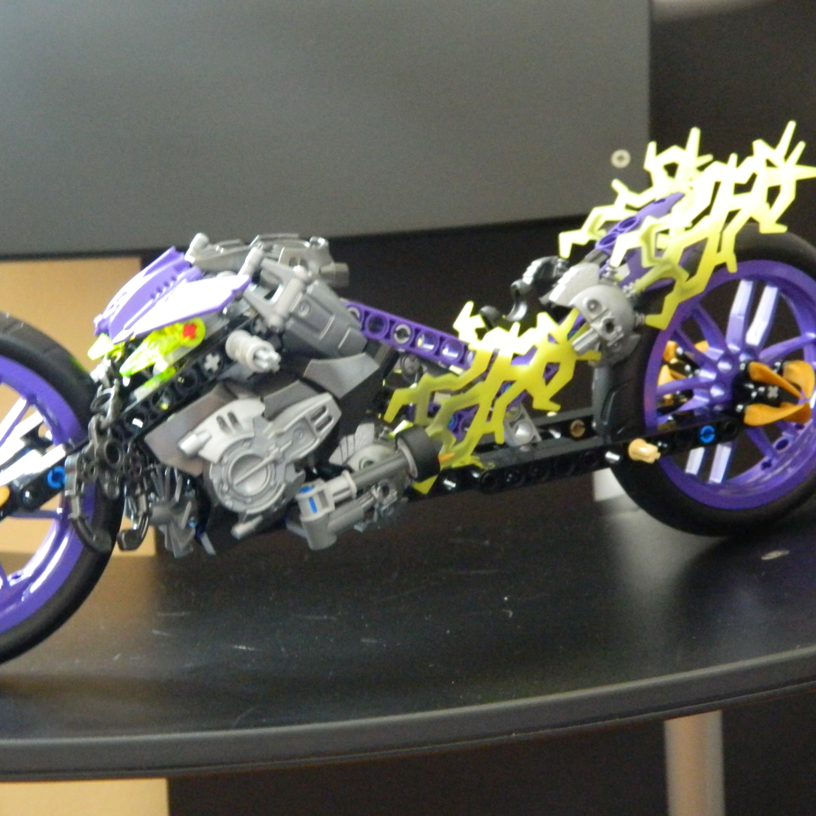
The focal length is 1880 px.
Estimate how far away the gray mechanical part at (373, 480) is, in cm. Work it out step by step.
Opposite edges: (296, 532), (438, 441)
Physical size ≈ 4.3 cm
Apparent size = sqrt((438 - 296)^2 + (532 - 441)^2) = 169 px
Depth = focal length * physical size / apparent size = 1880 * 4.3 / 169 = 47.8 cm
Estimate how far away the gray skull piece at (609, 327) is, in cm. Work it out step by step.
Opposite edges: (605, 283), (605, 362)
Physical size ≈ 2.1 cm
Apparent size = 362 - 283 = 79 px
Depth = focal length * physical size / apparent size = 1880 * 2.1 / 79 = 50.0 cm
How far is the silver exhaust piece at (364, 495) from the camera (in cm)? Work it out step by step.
Opposite edges: (295, 533), (438, 442)
Physical size ≈ 4.4 cm
Apparent size = sqrt((438 - 295)^2 + (533 - 442)^2) = 169 px
Depth = focal length * physical size / apparent size = 1880 * 4.4 / 169 = 48.9 cm
